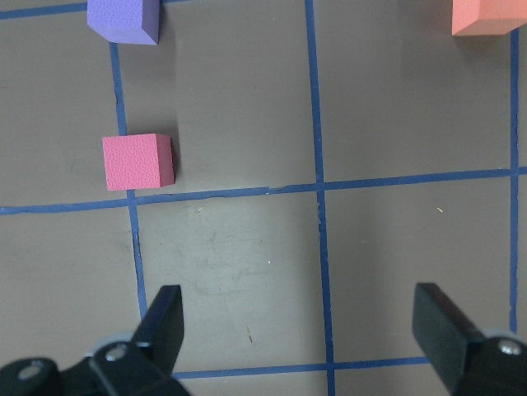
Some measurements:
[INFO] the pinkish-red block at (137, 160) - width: 7.5 cm
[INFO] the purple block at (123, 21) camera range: 40.2 cm
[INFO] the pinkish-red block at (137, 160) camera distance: 42.5 cm
